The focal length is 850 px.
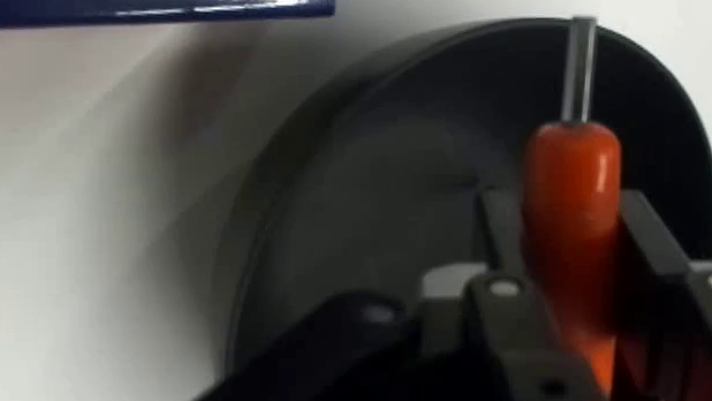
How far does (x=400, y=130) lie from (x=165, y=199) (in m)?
0.078

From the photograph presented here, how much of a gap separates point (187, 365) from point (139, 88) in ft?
0.289

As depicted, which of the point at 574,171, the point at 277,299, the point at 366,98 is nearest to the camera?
the point at 574,171

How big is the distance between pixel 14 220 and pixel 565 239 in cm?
15.9

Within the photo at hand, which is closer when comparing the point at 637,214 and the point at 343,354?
the point at 343,354

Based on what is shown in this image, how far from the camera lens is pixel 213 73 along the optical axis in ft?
0.836

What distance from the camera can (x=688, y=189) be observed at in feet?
0.912

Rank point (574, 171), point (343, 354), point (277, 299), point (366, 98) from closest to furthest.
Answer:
point (343, 354) < point (574, 171) < point (366, 98) < point (277, 299)

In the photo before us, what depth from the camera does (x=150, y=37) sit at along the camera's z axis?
24.4cm

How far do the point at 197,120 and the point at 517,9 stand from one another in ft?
0.394

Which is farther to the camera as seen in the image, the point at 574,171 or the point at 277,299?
the point at 277,299

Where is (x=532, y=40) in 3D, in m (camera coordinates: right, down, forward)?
(0.054, -0.048, 0.255)

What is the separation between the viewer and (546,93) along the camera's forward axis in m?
0.284

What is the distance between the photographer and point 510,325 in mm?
111

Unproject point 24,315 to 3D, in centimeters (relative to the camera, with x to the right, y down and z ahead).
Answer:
(-9.3, 3.3, 24.6)

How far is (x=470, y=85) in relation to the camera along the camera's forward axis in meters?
0.276

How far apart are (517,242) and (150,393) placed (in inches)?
6.35

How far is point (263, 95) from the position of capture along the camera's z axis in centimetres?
26.3

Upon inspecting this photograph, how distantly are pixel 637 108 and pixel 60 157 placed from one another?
175 mm

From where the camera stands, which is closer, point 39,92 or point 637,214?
point 637,214

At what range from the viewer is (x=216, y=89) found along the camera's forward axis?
25.6 centimetres

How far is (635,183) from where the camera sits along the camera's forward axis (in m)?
0.285

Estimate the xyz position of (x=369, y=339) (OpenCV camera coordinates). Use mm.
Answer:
(2, 19, 112)
